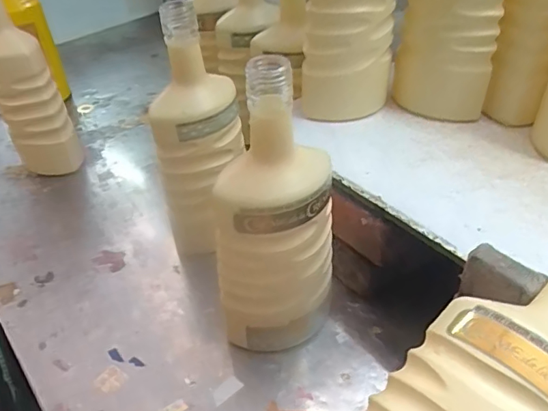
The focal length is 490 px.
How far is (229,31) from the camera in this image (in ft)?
2.036

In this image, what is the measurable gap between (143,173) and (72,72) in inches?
13.09

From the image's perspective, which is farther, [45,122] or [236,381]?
[45,122]

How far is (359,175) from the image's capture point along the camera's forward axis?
434 millimetres

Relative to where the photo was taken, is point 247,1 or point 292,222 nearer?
point 292,222

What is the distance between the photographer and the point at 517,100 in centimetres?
47.0

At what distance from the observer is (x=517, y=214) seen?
0.386 metres

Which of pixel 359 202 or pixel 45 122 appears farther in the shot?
pixel 45 122

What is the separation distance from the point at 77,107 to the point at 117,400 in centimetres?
52.8

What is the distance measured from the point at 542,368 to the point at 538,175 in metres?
0.237

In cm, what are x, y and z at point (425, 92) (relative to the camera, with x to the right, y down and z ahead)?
(15.4, -11.5, 49.7)

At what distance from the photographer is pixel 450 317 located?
11.08 inches

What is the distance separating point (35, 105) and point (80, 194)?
120 millimetres

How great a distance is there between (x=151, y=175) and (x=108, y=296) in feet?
0.679

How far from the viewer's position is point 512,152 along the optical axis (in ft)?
1.489

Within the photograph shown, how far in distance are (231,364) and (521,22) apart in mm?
401

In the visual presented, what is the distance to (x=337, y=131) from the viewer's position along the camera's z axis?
495mm

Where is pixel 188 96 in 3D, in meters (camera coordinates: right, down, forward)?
(-0.078, -0.099, 0.444)

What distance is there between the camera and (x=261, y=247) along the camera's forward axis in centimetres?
36.4

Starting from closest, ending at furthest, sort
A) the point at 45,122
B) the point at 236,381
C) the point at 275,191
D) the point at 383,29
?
the point at 275,191, the point at 236,381, the point at 383,29, the point at 45,122

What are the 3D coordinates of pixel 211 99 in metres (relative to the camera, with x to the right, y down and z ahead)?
(-0.056, -0.096, 0.441)

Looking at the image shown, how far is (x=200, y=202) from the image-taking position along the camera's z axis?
495 mm

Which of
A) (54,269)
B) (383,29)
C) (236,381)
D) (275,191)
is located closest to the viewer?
(275,191)
